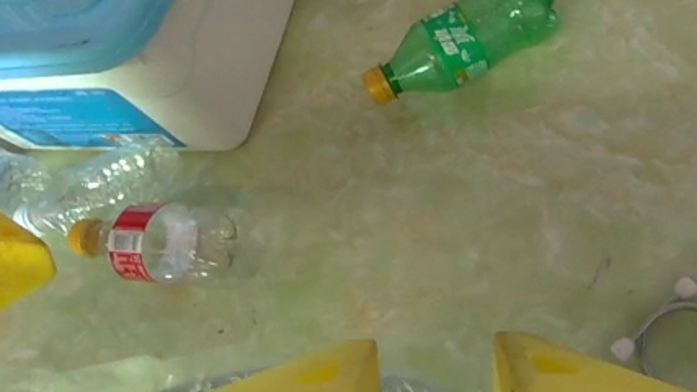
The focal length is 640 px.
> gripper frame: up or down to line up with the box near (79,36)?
Down.
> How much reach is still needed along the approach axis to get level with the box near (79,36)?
Roughly 12.7 in.
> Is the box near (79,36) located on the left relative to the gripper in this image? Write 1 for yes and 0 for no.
1
